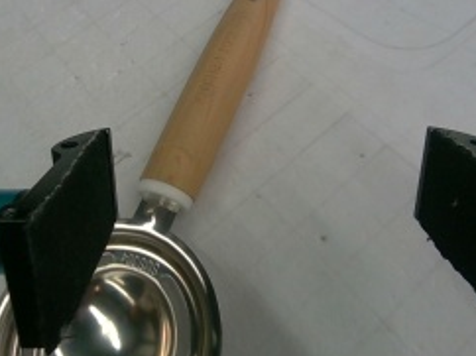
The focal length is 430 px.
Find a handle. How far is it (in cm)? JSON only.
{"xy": [191, 136], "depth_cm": 15.0}
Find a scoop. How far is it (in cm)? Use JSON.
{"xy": [144, 327], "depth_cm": 12.7}
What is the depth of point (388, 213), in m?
0.147
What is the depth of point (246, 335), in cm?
13.3
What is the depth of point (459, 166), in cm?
8.5
